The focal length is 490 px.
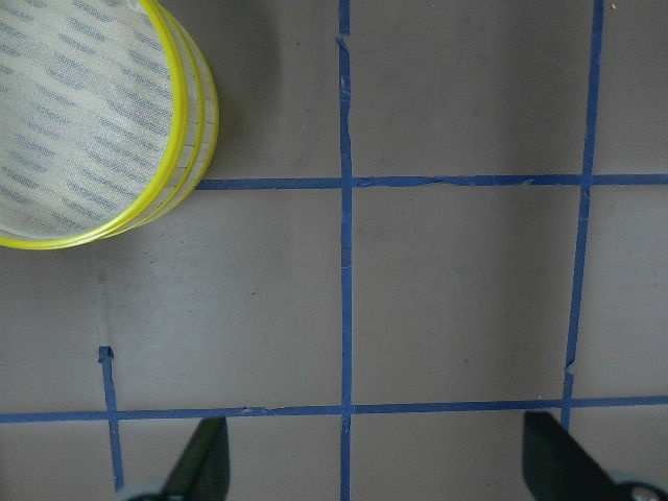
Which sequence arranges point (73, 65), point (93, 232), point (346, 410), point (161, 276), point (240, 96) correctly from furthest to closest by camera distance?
point (346, 410)
point (161, 276)
point (240, 96)
point (73, 65)
point (93, 232)

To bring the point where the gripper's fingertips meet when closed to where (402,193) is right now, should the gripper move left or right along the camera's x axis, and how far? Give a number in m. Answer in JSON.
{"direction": "right", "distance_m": 0.053}

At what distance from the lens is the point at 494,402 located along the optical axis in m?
0.519

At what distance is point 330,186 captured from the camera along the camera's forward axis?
1.543 feet

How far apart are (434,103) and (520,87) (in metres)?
0.082

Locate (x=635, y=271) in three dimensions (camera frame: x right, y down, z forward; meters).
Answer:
(0.306, 0.022, 0.496)

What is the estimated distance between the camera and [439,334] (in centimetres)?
50.3

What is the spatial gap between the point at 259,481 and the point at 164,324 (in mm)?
202

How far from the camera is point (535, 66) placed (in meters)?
0.455

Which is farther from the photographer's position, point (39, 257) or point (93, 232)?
point (39, 257)

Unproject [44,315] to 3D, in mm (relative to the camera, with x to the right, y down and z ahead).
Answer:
(-293, 66, 486)

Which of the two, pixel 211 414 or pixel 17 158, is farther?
pixel 211 414

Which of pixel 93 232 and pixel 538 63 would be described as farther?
pixel 538 63

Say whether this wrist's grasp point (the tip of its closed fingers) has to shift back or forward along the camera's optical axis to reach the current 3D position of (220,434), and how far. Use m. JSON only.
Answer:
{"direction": "back", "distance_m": 0.023}

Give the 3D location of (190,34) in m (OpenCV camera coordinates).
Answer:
(-0.132, -0.196, 0.440)

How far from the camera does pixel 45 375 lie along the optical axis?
49.8 cm

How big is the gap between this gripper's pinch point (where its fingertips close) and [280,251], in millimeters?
333

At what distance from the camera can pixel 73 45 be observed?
35.9 cm

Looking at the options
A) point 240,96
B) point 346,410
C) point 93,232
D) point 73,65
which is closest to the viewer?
point 93,232

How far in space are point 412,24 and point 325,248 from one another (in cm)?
22.4

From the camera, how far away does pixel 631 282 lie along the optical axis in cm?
49.8

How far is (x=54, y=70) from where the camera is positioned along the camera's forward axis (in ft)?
1.189

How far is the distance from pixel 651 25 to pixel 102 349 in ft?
2.031

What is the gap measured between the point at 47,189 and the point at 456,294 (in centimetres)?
37.8

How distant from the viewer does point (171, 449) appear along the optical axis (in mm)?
518

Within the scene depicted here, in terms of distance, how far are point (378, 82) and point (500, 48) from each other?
0.386 ft

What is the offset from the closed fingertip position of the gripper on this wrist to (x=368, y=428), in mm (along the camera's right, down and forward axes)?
(23, 133, 360)
